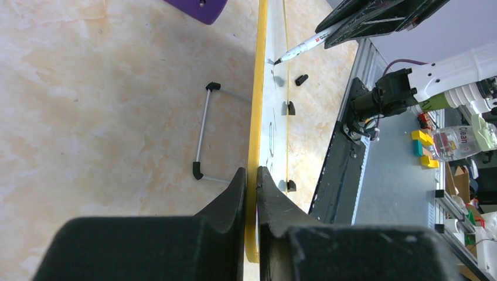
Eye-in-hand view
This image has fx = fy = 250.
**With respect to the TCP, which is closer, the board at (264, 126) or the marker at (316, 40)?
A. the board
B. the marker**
A. the board

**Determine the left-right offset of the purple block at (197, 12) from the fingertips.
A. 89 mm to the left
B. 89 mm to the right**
A. 89 mm to the left

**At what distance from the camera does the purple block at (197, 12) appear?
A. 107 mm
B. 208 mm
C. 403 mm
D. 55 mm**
C. 403 mm

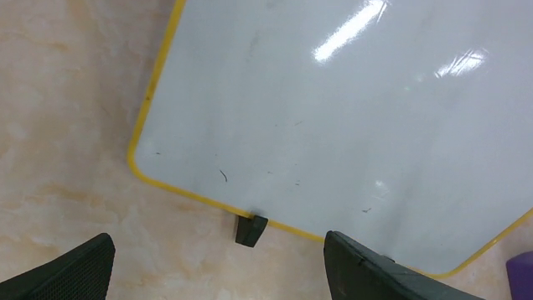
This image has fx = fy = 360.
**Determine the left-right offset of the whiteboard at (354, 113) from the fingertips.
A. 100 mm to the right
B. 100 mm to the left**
A. 100 mm to the right

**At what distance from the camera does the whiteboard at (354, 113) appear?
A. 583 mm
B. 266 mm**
B. 266 mm

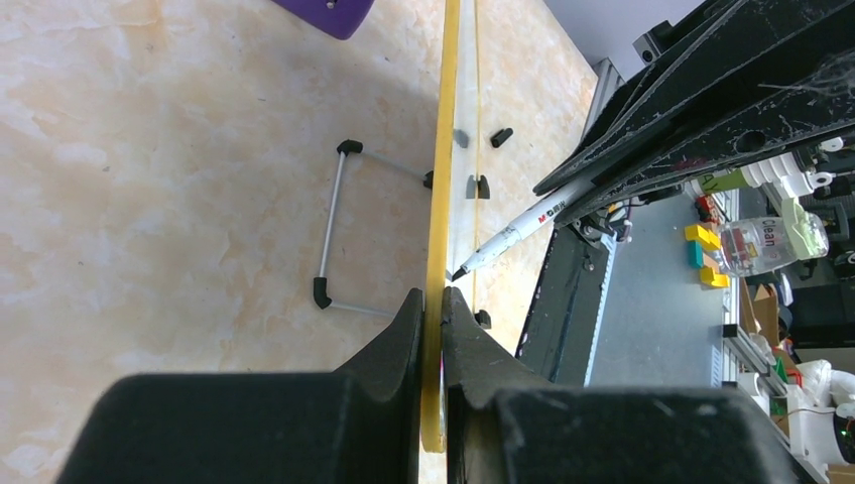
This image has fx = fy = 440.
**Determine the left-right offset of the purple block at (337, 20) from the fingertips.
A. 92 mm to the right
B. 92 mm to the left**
B. 92 mm to the left

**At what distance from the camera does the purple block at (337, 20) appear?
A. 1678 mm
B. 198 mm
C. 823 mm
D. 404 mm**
D. 404 mm

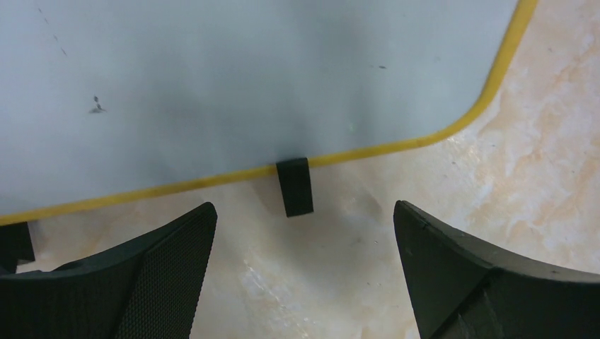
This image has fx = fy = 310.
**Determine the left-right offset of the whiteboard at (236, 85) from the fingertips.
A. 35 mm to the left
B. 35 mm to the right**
A. 35 mm to the left

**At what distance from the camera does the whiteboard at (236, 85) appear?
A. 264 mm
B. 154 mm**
B. 154 mm

